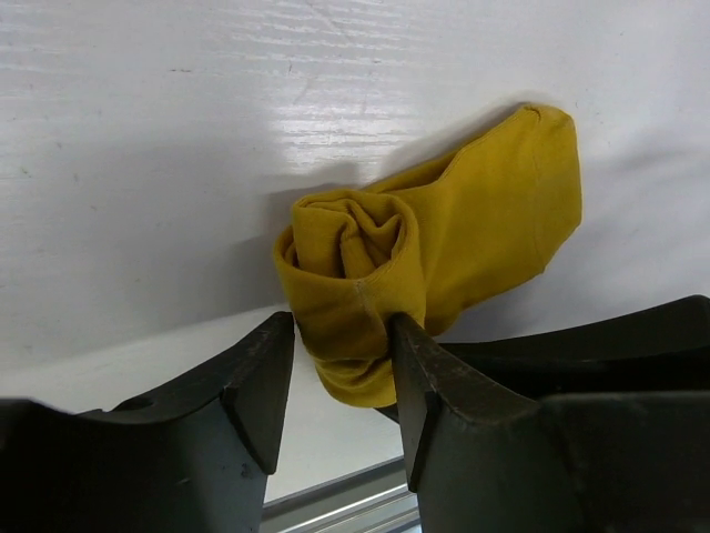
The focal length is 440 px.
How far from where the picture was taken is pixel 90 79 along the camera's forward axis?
0.100 metres

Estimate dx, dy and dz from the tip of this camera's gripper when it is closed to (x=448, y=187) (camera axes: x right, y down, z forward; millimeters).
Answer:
(38, -46, 3)

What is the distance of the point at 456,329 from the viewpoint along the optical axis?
21.6 cm

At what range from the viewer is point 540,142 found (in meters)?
0.162

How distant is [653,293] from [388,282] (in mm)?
246

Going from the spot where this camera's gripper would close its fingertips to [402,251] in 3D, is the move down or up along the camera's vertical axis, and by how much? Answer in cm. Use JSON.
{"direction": "up", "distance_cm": 2.3}

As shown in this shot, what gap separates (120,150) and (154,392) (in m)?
0.065

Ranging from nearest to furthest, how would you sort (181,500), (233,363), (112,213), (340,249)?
1. (181,500)
2. (233,363)
3. (112,213)
4. (340,249)

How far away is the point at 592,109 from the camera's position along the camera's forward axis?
6.77 inches

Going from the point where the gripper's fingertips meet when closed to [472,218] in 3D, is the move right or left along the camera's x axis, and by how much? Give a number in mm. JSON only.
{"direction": "right", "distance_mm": 50}

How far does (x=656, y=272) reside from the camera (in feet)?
0.898

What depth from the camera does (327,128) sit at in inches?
5.15

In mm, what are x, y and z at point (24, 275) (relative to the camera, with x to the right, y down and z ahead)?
(-91, 1, 118)

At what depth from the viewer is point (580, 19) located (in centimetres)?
14.6

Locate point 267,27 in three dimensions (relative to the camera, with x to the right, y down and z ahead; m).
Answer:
(-0.023, -0.062, 0.109)

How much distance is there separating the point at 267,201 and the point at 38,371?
9.0 centimetres

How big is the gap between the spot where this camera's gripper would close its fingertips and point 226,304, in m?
0.040

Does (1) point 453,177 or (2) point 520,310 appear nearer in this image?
(1) point 453,177

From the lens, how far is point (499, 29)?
13.6 centimetres

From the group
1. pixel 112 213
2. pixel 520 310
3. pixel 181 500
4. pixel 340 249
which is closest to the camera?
pixel 181 500

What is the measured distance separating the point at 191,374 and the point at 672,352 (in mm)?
151

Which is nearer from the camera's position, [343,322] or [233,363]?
[233,363]

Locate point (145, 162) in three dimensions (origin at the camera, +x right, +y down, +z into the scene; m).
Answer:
(-0.057, -0.029, 0.115)

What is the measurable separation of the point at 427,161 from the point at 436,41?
38 millimetres

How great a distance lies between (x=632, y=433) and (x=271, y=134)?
0.115m

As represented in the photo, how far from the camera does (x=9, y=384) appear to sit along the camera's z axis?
13.3cm

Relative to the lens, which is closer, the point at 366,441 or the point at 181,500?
the point at 181,500
